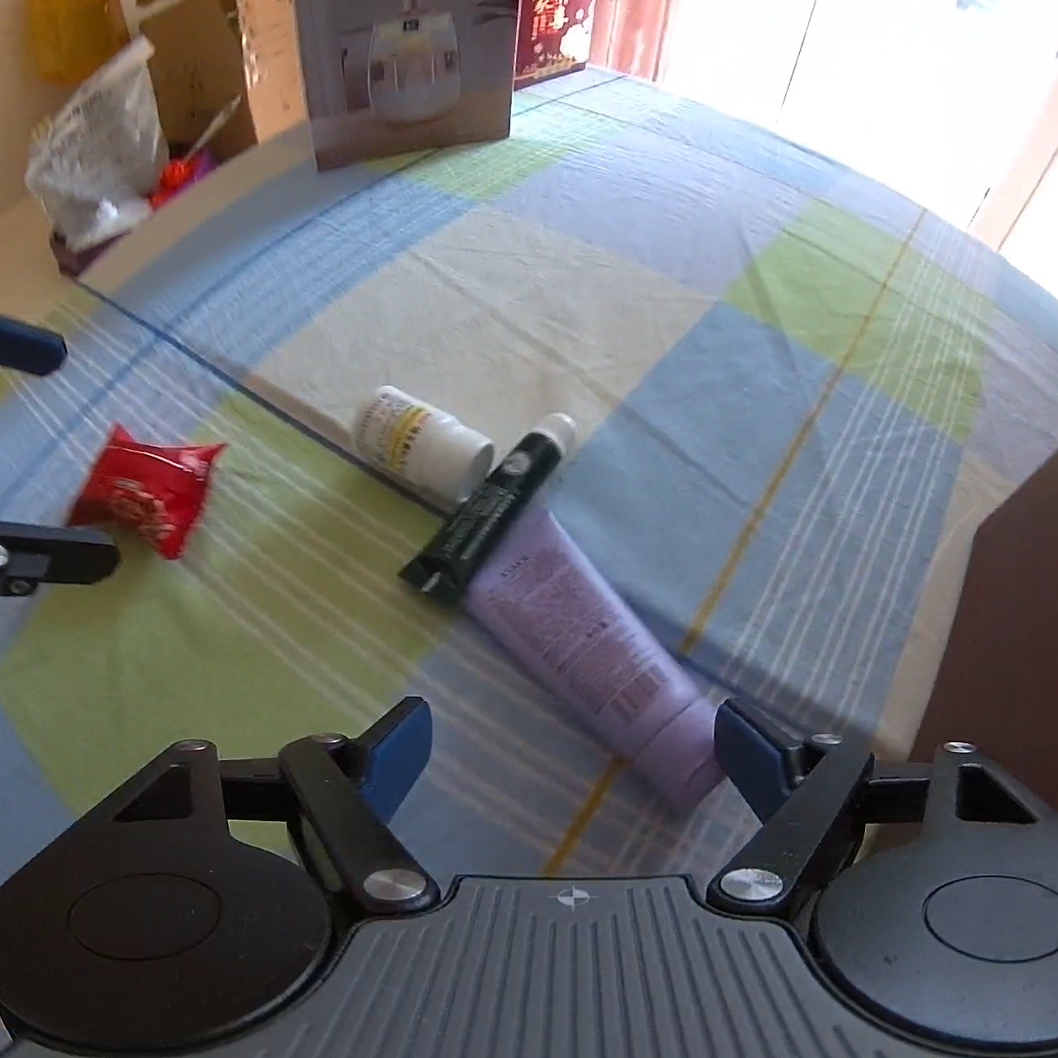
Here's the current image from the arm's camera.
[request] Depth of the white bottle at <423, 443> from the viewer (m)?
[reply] 0.197
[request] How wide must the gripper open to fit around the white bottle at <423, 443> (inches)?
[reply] 1.2
